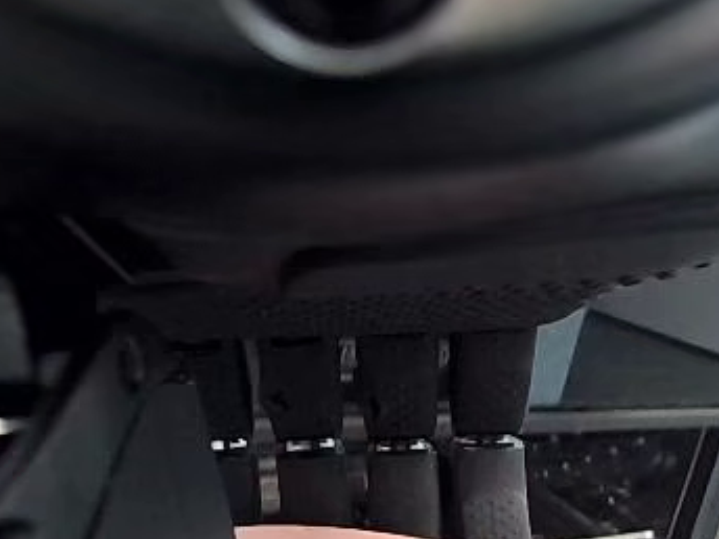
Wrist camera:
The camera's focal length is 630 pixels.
Which object, pixel (x=699, y=65) or pixel (x=536, y=283), has more distance to the camera?
1: pixel (x=699, y=65)
2: pixel (x=536, y=283)
=> 2
Which object, pixel (x=446, y=352) or pixel (x=109, y=38), has more distance to the camera?
1: pixel (x=446, y=352)
2: pixel (x=109, y=38)
=> 1
Which object, pixel (x=264, y=481) or pixel (x=628, y=251), has more distance to the camera?
1: pixel (x=628, y=251)
2: pixel (x=264, y=481)
=> 2
What's the depth to pixel (x=260, y=291)?
1: 0.074 metres
2: 0.047 metres
=> 1
distance pixel (x=628, y=251) and pixel (x=109, y=38)
1: 0.157 metres
2: 0.092 metres
3: 0.269 metres
4: 0.054 metres
=> 4
